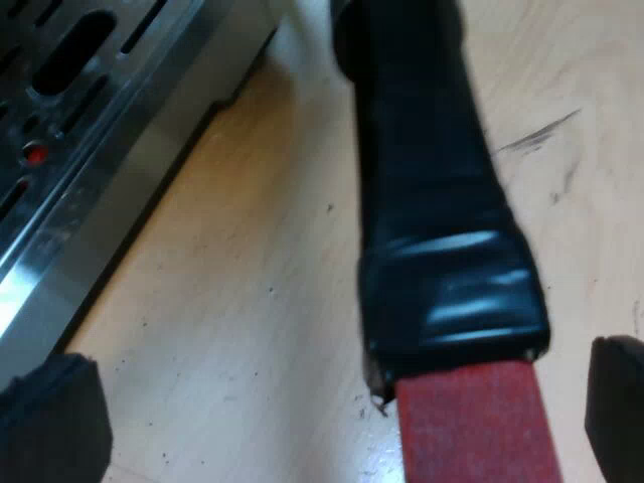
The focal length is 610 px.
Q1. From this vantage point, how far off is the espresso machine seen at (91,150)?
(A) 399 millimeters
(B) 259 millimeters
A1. B

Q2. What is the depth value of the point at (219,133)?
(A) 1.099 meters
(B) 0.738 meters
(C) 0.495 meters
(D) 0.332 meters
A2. D

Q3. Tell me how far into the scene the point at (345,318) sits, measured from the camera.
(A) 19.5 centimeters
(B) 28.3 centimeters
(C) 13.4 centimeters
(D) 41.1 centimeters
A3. B

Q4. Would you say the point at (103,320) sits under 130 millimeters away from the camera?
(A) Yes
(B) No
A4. B

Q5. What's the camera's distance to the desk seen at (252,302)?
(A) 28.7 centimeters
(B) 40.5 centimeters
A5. A

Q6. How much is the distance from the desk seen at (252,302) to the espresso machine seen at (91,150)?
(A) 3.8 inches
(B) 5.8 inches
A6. A

